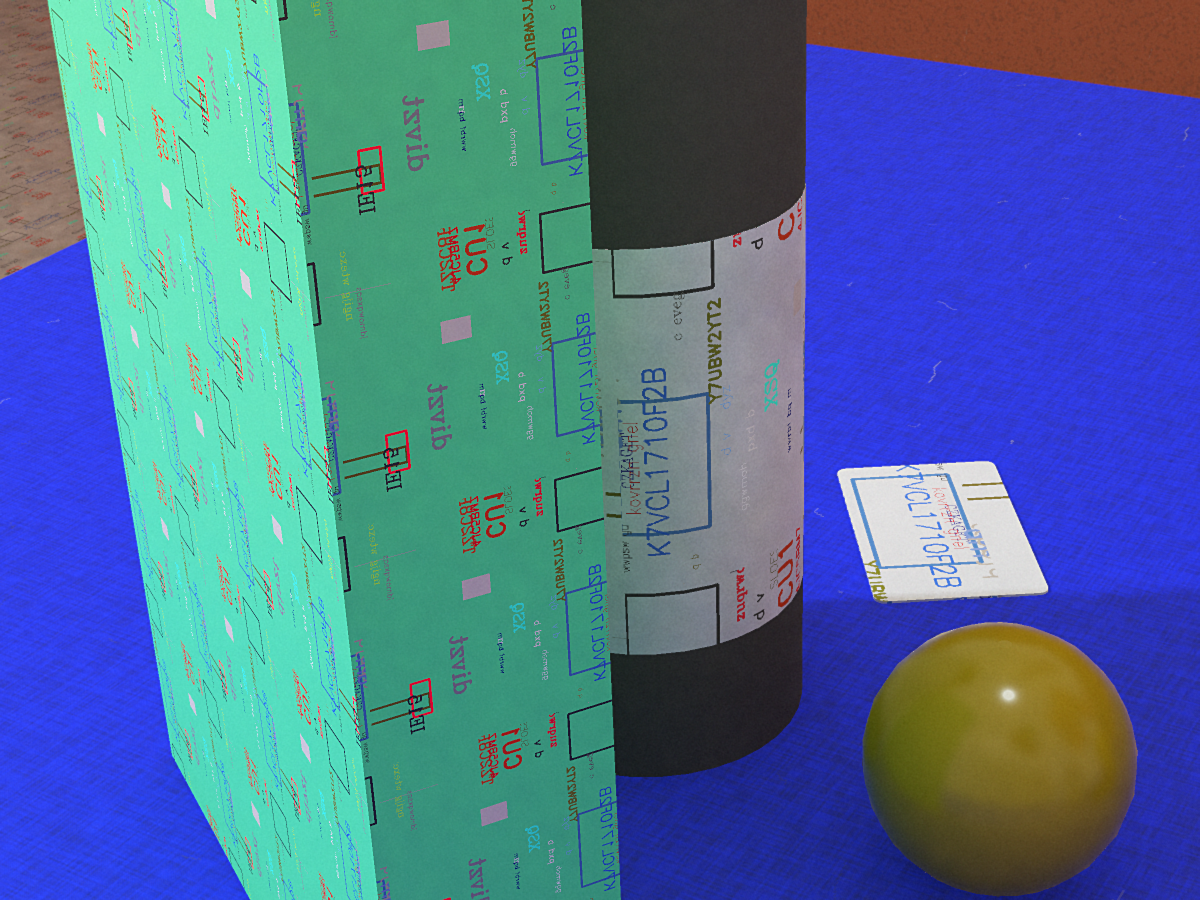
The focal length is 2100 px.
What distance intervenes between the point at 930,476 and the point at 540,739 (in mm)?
333

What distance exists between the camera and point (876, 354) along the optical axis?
2.636ft

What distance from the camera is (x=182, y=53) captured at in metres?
0.386

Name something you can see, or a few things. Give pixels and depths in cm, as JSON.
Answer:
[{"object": "ball", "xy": [999, 759], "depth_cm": 48.7}]

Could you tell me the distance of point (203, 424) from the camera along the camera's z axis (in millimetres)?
447

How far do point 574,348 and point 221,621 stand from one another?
0.145 metres

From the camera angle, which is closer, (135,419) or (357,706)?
(357,706)

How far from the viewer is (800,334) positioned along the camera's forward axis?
54.5 centimetres

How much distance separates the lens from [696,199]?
0.498 metres

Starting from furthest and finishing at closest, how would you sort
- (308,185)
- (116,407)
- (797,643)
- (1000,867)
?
(797,643) → (116,407) → (1000,867) → (308,185)

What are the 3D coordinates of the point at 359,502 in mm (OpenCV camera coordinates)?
(-42, 9, 369)

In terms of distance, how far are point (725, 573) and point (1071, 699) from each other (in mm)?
99

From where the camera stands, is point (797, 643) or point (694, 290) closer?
point (694, 290)

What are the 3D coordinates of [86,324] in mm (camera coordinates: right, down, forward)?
(-209, -51, 858)

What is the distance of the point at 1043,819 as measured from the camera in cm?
48.8

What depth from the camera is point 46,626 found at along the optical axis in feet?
2.146

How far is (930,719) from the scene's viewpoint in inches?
19.55

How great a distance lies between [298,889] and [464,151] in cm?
20.0
